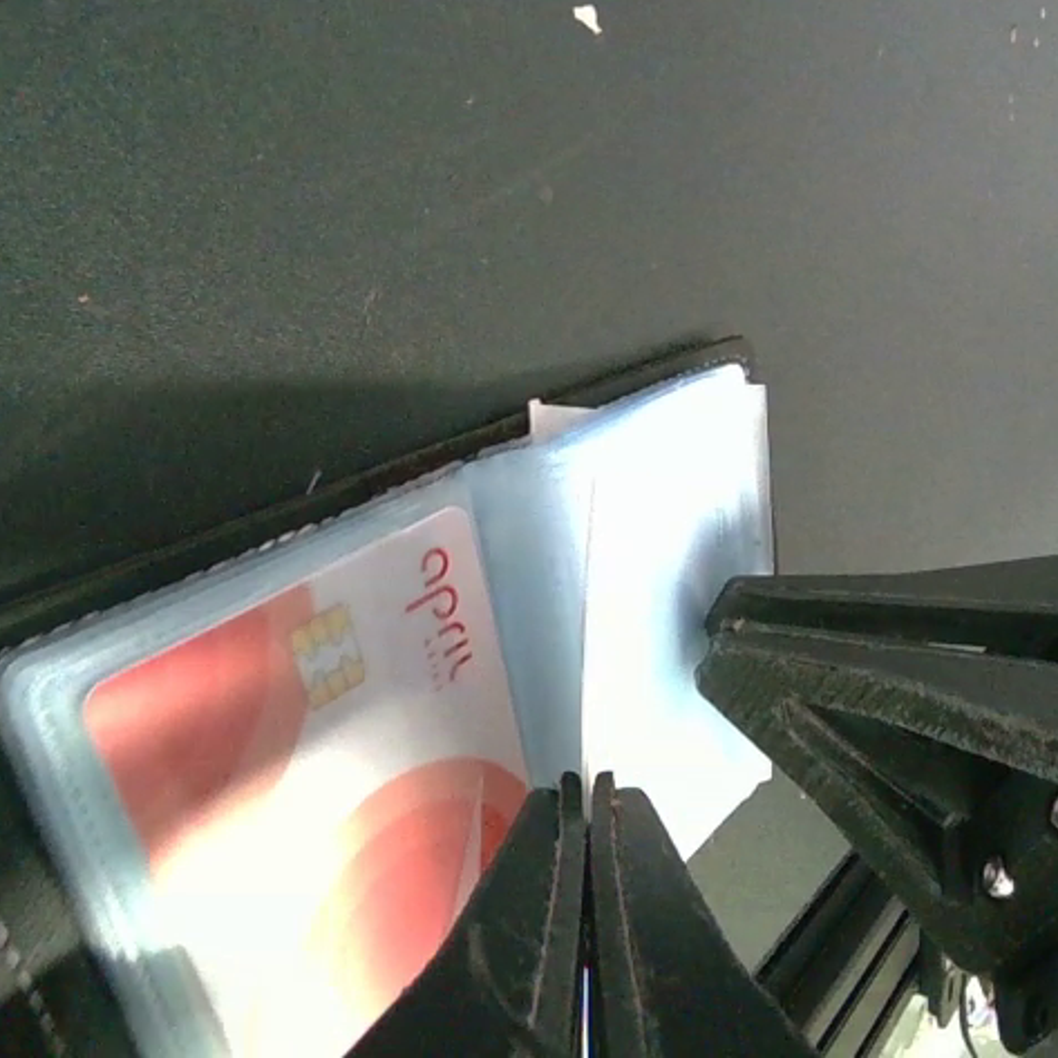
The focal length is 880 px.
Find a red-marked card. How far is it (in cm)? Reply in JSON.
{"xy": [314, 761], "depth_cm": 10.7}
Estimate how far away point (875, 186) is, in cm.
23.6
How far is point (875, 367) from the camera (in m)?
0.25
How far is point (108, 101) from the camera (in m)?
0.09
